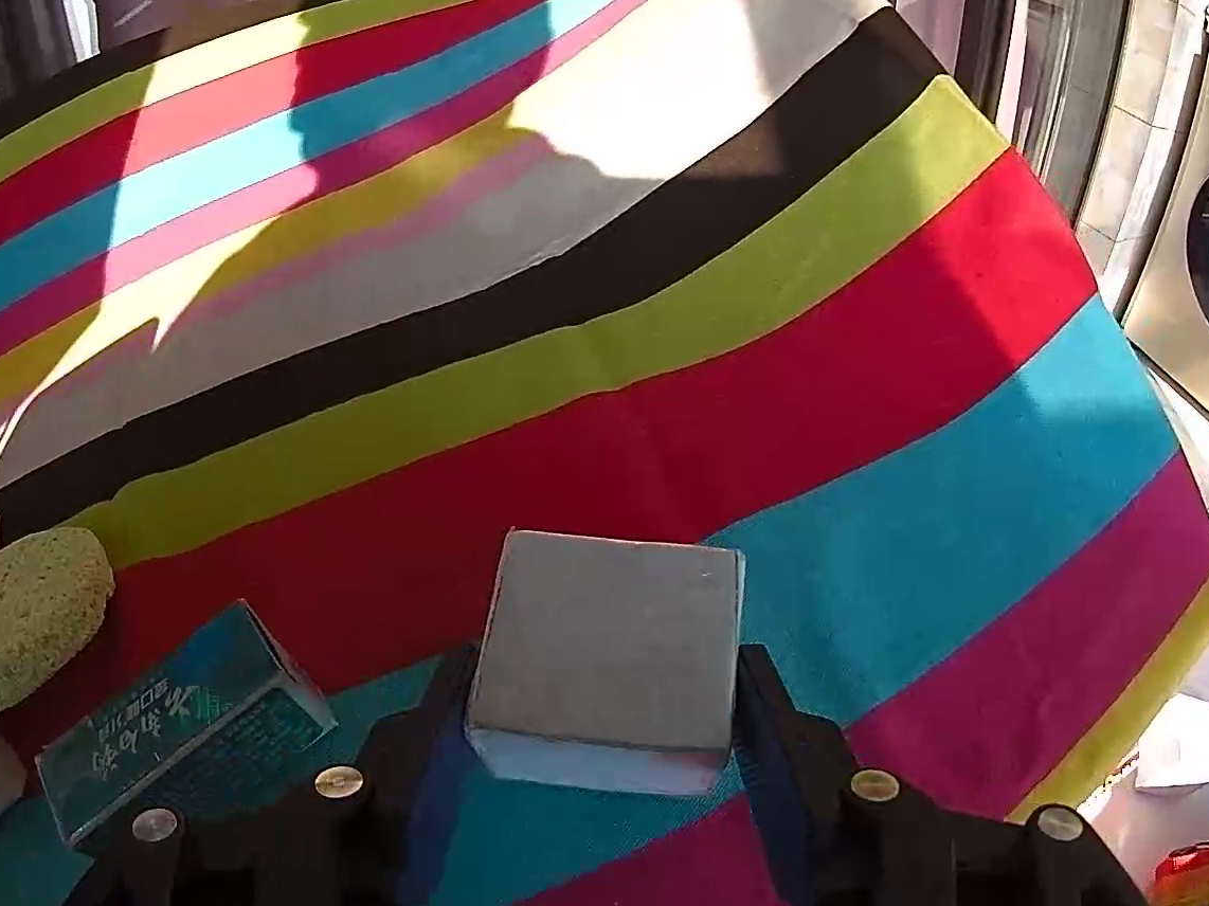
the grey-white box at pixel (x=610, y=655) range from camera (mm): 104
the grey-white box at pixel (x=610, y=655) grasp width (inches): 1.7
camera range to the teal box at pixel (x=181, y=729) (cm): 10.4
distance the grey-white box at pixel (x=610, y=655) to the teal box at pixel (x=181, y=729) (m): 0.088
